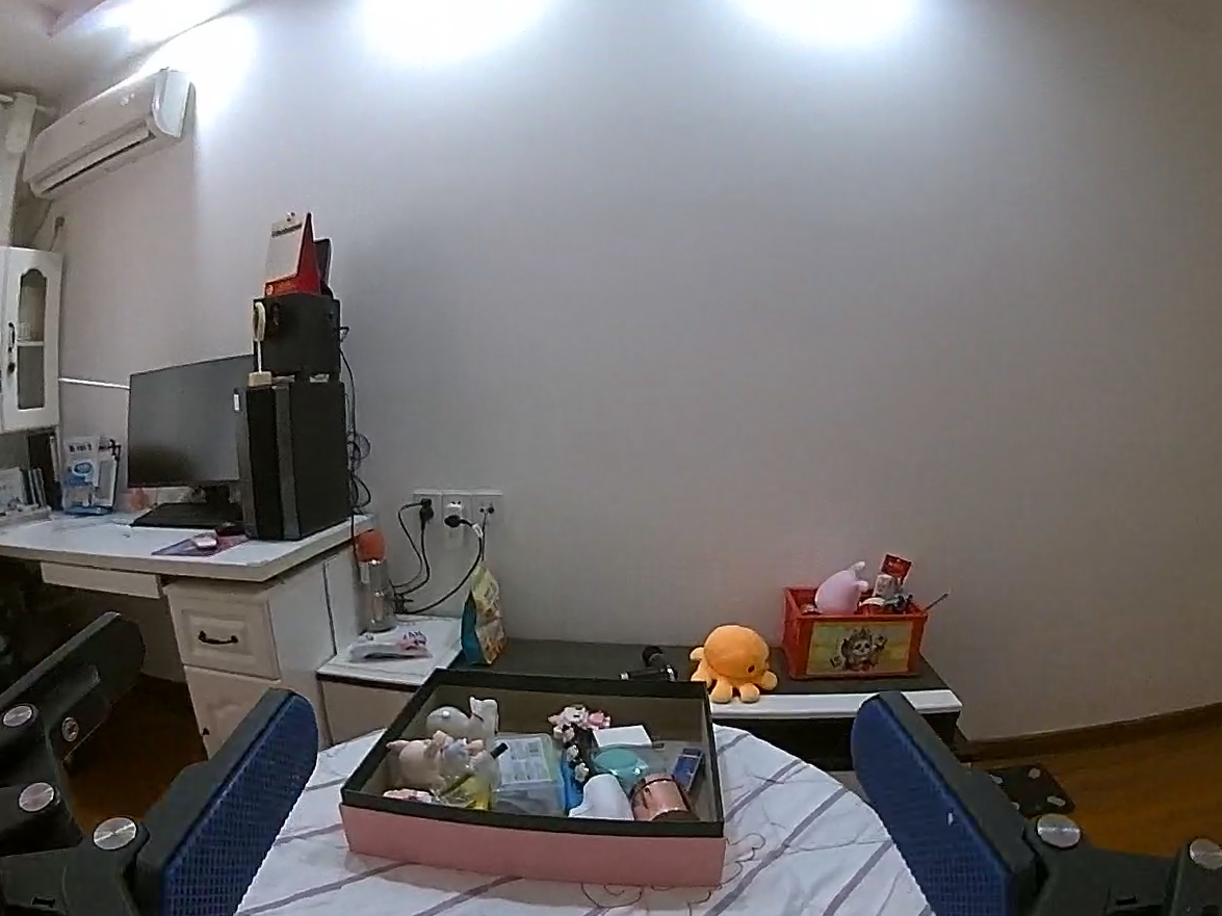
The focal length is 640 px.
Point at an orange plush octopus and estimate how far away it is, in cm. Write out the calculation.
Pixel: (734, 661)
Opposite edges: (720, 625), (739, 702)
Span in the image = sqrt((739 - 720)**2 + (702 - 625)**2) = 79 px
True span ~ 17.4 cm
Distance = focal length * true span / span in the image = 640 * 17.4 / 79 = 141.0 cm
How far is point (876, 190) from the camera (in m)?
1.382
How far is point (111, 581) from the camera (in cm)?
124.7
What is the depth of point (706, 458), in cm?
155.4
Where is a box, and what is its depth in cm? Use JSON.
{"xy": [531, 848], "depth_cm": 40.1}
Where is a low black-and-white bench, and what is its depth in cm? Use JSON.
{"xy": [802, 692], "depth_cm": 133.0}
